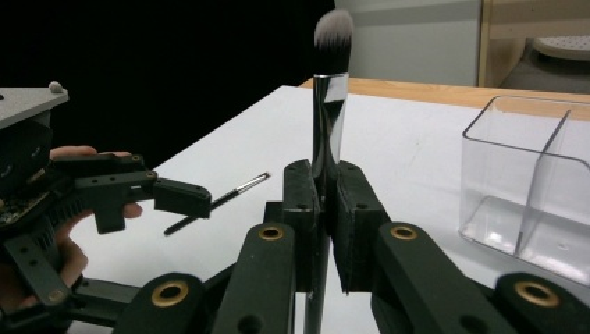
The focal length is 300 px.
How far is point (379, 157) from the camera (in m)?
0.368
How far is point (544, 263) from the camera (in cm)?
21.0
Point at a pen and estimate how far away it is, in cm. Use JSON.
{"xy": [265, 176], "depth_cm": 40.4}
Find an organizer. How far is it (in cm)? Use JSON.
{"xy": [525, 171], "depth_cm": 18.0}
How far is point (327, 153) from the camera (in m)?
0.089
